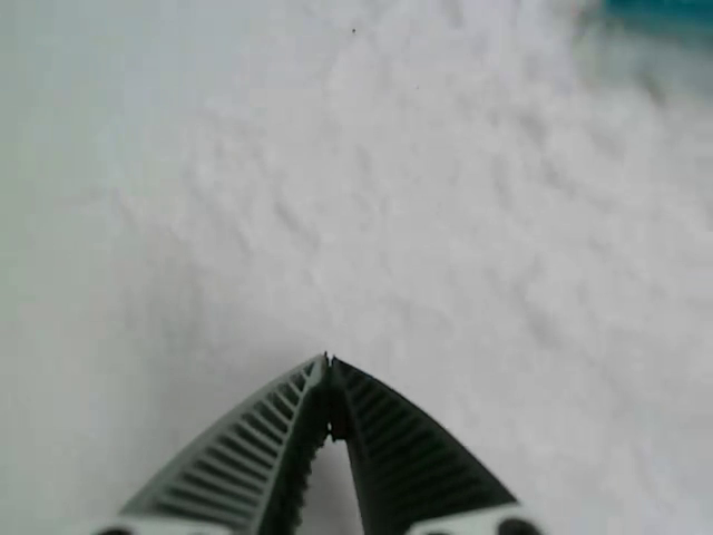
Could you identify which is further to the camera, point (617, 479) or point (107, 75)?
point (107, 75)

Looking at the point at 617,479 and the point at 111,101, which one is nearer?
the point at 617,479

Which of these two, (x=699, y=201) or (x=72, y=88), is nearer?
(x=699, y=201)

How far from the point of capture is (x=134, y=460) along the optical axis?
17.4 cm

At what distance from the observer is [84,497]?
0.180 meters

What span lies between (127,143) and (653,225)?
18.3 centimetres

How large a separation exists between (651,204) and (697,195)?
11mm

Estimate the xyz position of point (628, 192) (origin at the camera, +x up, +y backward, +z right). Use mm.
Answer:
(20, -137, 74)

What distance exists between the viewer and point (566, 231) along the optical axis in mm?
140

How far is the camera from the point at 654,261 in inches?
5.19

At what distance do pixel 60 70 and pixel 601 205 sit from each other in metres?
0.219

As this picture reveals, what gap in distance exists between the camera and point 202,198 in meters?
0.183

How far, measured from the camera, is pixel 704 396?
0.123 metres

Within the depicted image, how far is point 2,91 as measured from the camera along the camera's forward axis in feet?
0.739

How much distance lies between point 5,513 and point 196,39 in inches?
7.74

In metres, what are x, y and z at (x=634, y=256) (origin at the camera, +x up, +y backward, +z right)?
(0.003, -0.134, 0.074)

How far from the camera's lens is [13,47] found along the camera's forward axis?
22.8 centimetres

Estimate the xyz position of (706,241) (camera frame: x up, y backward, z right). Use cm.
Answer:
(0.6, -12.9, 9.0)

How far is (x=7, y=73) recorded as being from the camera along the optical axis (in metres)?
0.226

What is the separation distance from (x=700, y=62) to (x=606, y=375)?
87 mm
